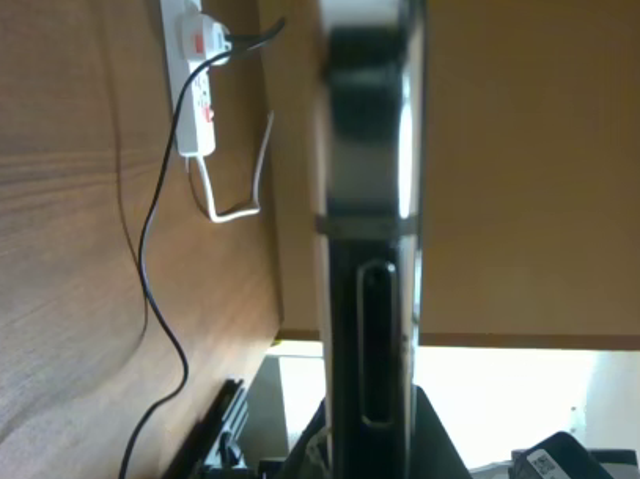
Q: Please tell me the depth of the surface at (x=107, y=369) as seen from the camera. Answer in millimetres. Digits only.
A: 461
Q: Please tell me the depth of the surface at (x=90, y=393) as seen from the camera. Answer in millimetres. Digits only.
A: 436
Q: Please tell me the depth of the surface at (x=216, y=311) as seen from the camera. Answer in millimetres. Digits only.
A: 715
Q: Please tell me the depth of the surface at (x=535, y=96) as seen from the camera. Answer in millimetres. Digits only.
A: 860
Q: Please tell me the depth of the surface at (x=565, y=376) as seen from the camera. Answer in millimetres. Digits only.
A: 2863
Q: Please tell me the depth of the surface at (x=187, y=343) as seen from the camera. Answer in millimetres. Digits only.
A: 622
